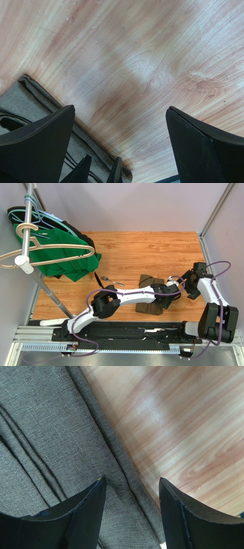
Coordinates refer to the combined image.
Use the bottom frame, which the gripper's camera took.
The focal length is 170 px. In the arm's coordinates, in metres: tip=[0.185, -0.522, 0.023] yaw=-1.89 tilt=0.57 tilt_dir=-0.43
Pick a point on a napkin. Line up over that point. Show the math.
Napkin: at (23, 443)
Where the gripper would land: (132, 480)
Error right in the image ≈ -0.090 m
Error up in the image ≈ 0.033 m
Image right, in the arm's axes = (cos(yaw), sin(yaw)) = (cos(-1.89), sin(-1.89)) = (-0.314, -0.949)
Image up, in the arm's axes = (-sin(yaw), cos(yaw)) = (0.949, -0.314)
Move = error right × image right + error up × image up = -0.090 × (-0.314, -0.949) + 0.033 × (0.949, -0.314) = (0.060, 0.075) m
New position = tip + move = (0.185, -0.522) + (0.060, 0.075) = (0.245, -0.447) m
Length of the move = √(0.060² + 0.075²) = 0.096 m
Lined up before moving (within 0.02 m)? 0.096 ≥ 0.02, so no
